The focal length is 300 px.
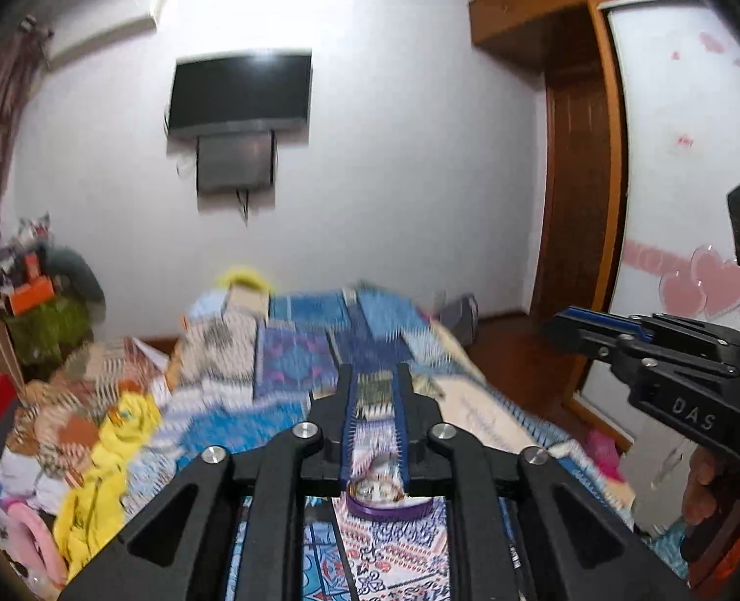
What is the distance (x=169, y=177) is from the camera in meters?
1.201

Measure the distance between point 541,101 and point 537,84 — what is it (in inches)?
6.23

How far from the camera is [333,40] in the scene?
1.193 meters

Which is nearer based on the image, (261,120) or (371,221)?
(261,120)

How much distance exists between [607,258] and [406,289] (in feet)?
3.944

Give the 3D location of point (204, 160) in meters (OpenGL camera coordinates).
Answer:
(-0.800, 0.671, -1.178)

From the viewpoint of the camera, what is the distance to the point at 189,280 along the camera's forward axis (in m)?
1.412

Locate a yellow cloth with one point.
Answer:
(112, 437)

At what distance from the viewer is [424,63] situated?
4.542 ft

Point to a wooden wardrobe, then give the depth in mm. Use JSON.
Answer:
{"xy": [582, 227], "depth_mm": 1603}

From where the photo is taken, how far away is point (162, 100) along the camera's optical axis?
1027mm

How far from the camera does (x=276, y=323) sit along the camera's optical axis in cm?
82.4

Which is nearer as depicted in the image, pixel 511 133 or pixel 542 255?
pixel 511 133

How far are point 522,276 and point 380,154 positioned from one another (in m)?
1.473

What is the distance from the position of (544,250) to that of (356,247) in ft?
4.698

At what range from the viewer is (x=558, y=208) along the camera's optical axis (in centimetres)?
178.5

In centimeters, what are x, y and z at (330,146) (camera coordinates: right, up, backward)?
(-21.1, 81.1, -143.0)

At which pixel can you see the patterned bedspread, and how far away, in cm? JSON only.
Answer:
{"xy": [288, 354], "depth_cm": 72.8}

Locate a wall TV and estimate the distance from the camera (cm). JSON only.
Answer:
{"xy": [242, 92], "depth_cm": 111.5}

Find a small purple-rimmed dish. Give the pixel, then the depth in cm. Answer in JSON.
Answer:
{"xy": [387, 496], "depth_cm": 29.6}

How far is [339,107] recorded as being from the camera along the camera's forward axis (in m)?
1.364

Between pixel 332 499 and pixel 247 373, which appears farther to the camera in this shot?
pixel 247 373
